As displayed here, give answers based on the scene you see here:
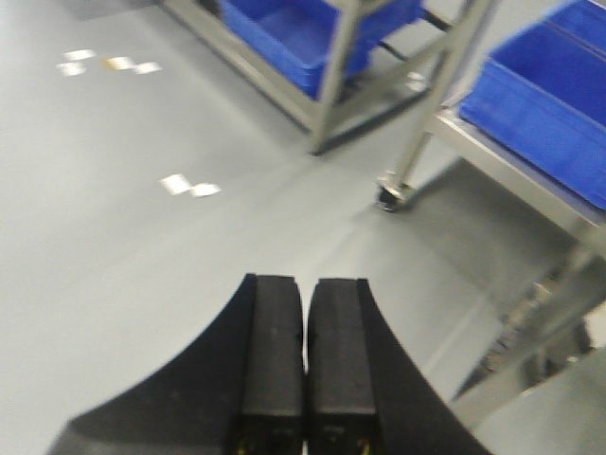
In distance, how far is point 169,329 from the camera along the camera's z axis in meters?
1.087

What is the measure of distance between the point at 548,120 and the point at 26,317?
1.190m

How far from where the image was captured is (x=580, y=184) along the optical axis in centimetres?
97.1

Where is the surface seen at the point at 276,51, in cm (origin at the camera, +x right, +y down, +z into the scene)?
(-4.9, -49.7, 150.0)

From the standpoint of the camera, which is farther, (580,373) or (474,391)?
(580,373)

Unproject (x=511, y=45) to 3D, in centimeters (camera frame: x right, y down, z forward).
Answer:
(50.5, -37.3, 108.5)

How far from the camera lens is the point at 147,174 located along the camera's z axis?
4.430 feet

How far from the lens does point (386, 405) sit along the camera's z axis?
0.086 meters

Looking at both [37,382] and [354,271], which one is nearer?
[37,382]

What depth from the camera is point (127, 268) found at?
116.0cm

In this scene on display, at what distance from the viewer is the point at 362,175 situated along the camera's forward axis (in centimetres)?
151.5

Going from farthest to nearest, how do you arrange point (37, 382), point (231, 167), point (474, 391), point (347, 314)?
point (231, 167) → point (37, 382) → point (474, 391) → point (347, 314)

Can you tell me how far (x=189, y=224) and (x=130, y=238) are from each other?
15.6cm

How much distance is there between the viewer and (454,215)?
4.873 ft

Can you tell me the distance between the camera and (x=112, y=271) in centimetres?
114.9

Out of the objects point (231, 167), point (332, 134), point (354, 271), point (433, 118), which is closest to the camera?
point (433, 118)

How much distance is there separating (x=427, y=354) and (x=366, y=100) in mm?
842

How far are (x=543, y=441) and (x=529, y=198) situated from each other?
0.567m

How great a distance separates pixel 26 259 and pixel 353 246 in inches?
32.97

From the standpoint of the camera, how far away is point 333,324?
0.112 meters

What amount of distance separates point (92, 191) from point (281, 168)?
55.0 centimetres

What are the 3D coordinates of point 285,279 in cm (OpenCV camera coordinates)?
(-0.2, 2.1, 13.4)

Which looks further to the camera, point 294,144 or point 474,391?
point 294,144
